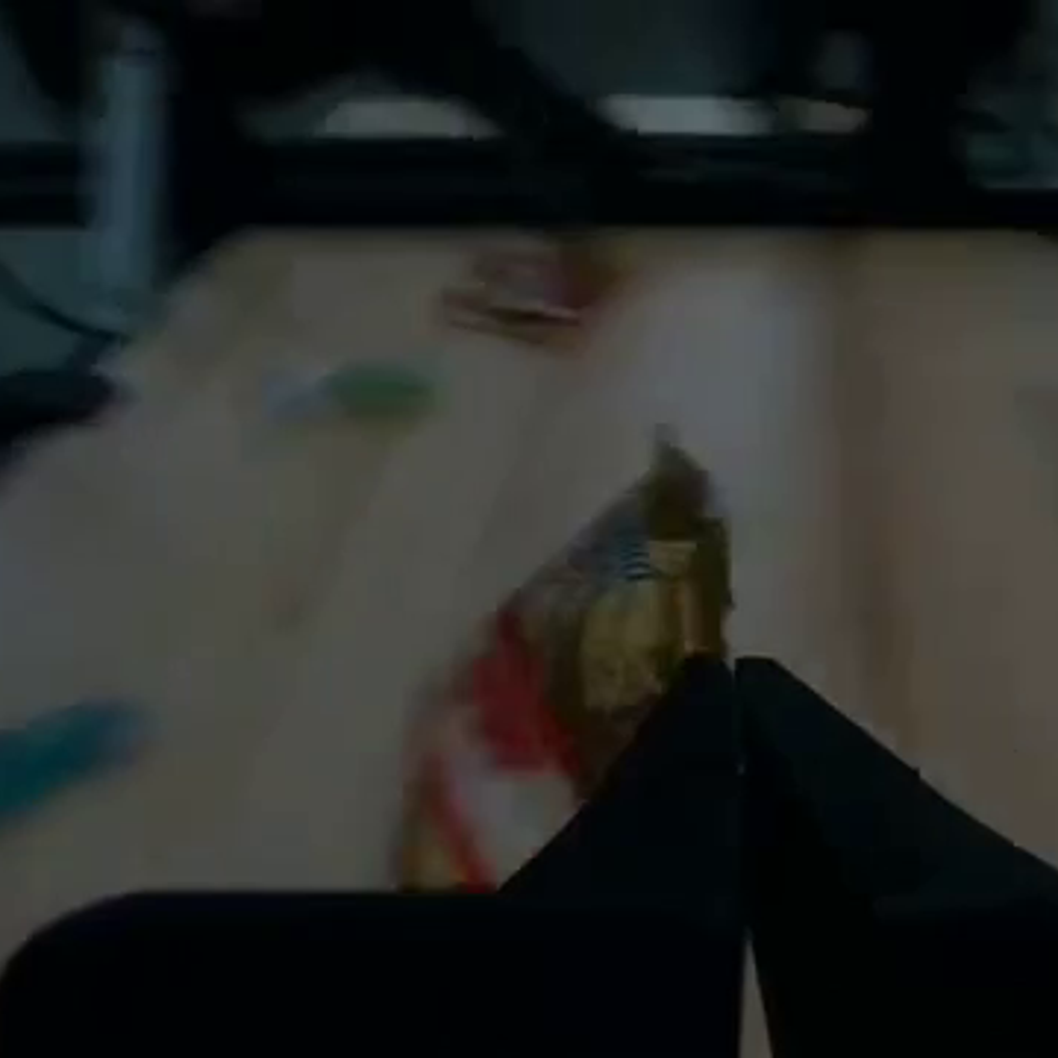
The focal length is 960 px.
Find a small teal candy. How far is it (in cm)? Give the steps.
Pixel: (7, 768)
Edge pixels: (26, 724), (51, 796)
Span in pixels = sqrt((51 - 26)^2 + (796 - 724)^2) = 76 px
Real span ≈ 2.2 cm
Depth = focal length * real span / span in pixels = 960 * 2.2 / 76 = 27.8 cm
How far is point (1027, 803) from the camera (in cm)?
24.3
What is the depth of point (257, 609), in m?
0.306
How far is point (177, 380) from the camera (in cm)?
40.8
